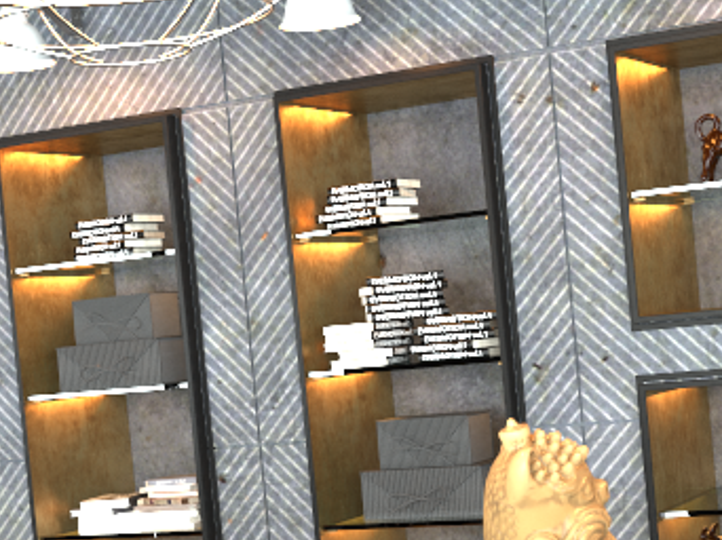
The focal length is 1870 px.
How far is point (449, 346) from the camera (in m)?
5.882
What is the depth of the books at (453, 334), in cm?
594.1
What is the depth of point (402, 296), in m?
5.987
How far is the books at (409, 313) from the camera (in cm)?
597.0
